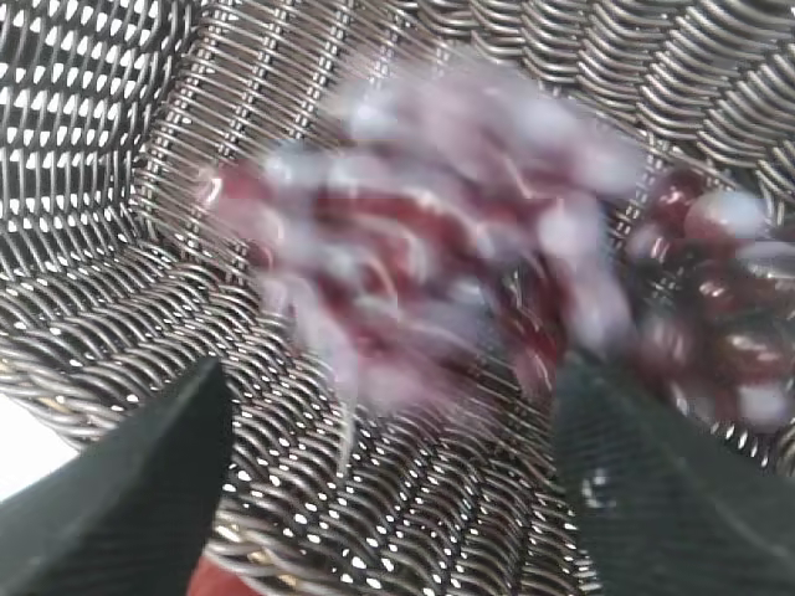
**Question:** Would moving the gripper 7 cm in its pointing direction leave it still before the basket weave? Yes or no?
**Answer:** yes

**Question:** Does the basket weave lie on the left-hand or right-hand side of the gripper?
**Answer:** left

